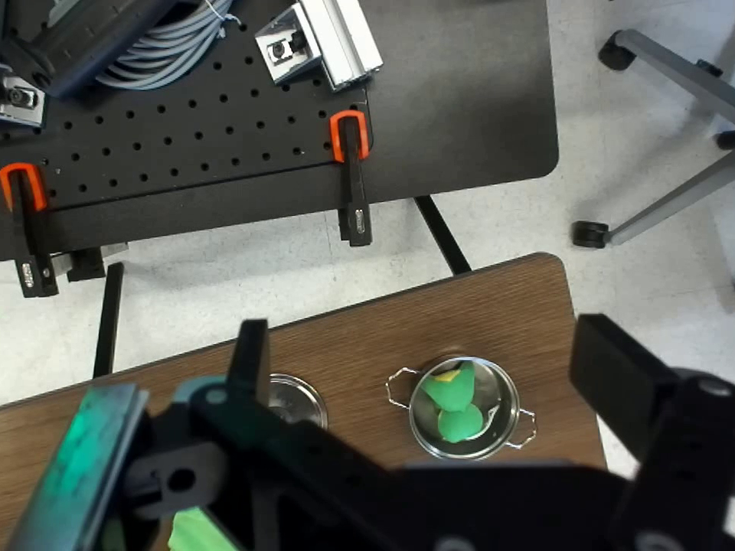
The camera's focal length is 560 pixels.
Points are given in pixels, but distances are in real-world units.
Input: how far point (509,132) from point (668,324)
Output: 98 cm
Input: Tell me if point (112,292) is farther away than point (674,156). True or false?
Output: false
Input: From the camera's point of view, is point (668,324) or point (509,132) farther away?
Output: point (668,324)
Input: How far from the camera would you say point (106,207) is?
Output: 45 cm
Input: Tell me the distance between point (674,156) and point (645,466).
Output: 130 cm
